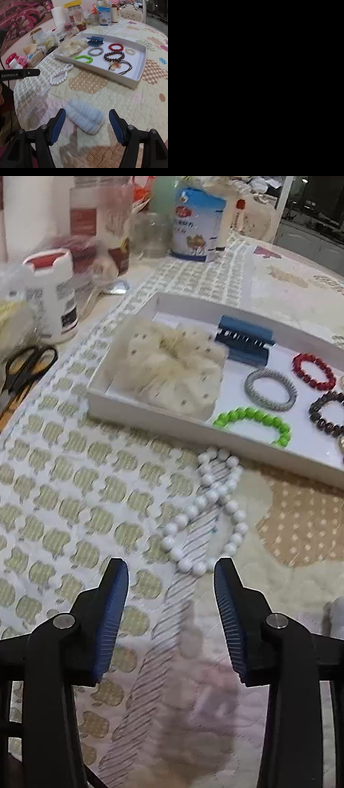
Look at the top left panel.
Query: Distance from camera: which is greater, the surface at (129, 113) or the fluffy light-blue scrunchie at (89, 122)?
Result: the surface at (129, 113)
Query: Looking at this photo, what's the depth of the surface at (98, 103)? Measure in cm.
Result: 19.1 cm
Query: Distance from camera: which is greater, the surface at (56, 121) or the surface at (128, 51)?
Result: the surface at (128, 51)
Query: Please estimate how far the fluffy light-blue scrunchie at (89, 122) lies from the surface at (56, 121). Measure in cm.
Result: 6.9 cm
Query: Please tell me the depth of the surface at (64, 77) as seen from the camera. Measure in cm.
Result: 26.0 cm
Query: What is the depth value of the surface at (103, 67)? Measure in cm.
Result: 25.3 cm
